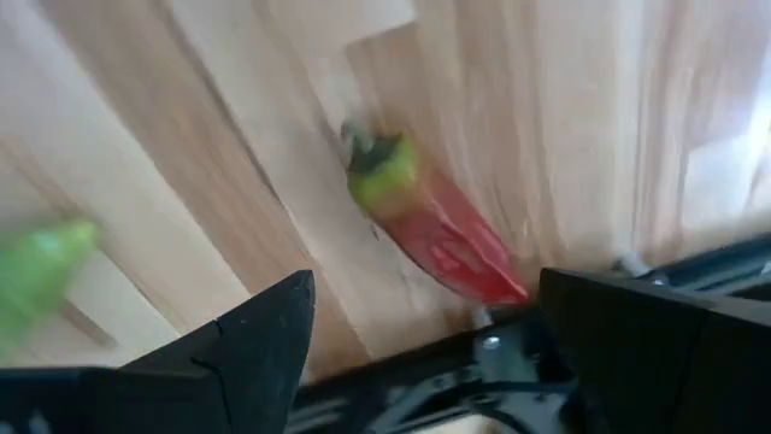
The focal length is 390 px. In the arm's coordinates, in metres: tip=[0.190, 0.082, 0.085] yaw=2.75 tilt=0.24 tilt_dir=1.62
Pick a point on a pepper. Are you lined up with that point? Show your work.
Pepper: at (416, 204)
Going straight down, the gripper lands at: (402, 178)
Gap right in the picture ≈ 0.006 m
Gap up in the picture ≈ -0.014 m
Picture right, in the arm's axes = (cos(yaw), sin(yaw)) = (cos(2.75), sin(2.75)) = (-0.924, 0.382)
Picture up, in the arm's axes = (-sin(yaw), cos(yaw)) = (-0.382, -0.924)
Move = gap right · picture right + gap up · picture up = 0.006 · (-0.924, 0.382) + (-0.014) · (-0.382, -0.924) = (0.000, 0.015) m
Goal = tip + move = (0.190, 0.082) + (0.000, 0.015) = (0.190, 0.097) m
Distance to move = √(0.000² + 0.015²) = 0.015 m
Lined up (within 0.02 m)? 0.015 < 0.02, so yes
